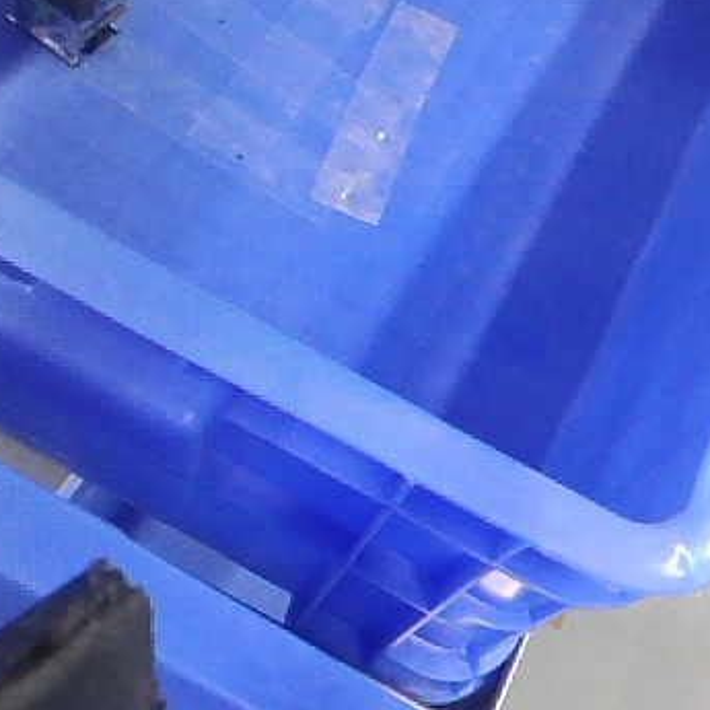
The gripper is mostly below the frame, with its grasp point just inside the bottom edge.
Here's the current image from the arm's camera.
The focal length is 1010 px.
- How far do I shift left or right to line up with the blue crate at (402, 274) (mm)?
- Left 21 mm
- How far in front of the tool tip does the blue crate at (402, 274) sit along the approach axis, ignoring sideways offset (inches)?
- Roughly 12.0 in
